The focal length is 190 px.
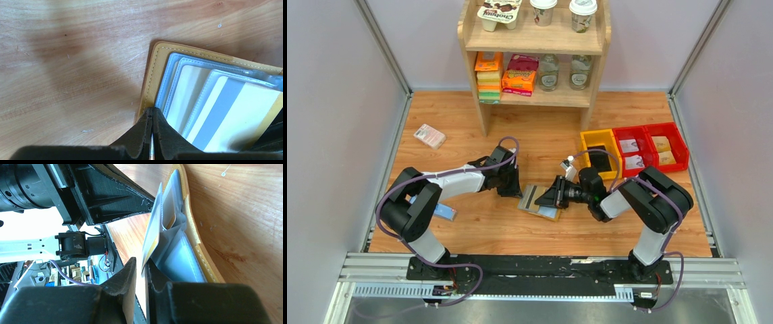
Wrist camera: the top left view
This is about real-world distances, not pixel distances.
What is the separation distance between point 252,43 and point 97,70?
136 millimetres

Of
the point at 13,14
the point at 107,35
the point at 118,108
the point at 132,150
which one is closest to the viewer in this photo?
the point at 132,150

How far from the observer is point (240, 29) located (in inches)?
5.98

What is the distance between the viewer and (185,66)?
0.130 meters

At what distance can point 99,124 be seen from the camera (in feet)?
0.465

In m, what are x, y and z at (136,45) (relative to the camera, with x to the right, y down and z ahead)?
(-0.003, -0.022, 0.126)

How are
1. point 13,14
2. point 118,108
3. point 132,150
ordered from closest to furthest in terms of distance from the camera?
point 132,150, point 13,14, point 118,108

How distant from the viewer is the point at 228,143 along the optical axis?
146 millimetres

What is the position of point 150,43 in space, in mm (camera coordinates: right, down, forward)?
(6, -25, 129)

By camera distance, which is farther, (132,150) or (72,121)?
(72,121)

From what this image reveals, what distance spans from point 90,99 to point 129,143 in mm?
61

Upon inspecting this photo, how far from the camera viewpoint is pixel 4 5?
0.094 m

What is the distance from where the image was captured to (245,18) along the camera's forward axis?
0.150m

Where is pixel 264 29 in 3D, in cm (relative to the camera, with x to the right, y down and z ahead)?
(10.8, -4.5, 16.2)

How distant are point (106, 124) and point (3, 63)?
0.074 m

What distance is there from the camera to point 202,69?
12.7cm

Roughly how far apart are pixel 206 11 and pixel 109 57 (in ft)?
0.246

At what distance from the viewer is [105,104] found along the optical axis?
0.136 metres

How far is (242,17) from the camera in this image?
0.148 metres

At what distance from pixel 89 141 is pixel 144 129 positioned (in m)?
0.066

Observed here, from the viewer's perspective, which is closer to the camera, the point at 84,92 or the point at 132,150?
the point at 132,150

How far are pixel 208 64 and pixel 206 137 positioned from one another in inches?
2.28
